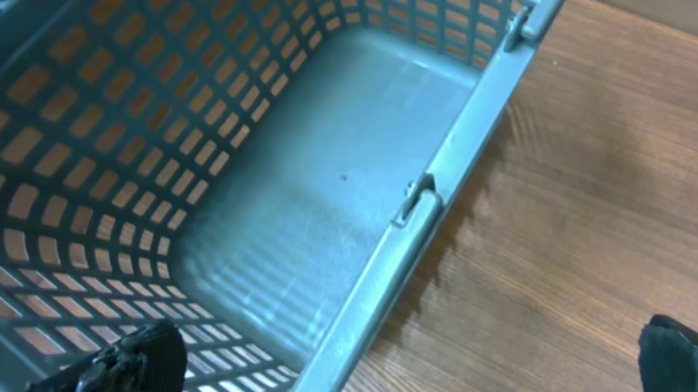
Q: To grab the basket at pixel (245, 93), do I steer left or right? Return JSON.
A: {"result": "left"}
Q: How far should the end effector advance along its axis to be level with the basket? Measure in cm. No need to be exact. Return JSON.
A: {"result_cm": 37}
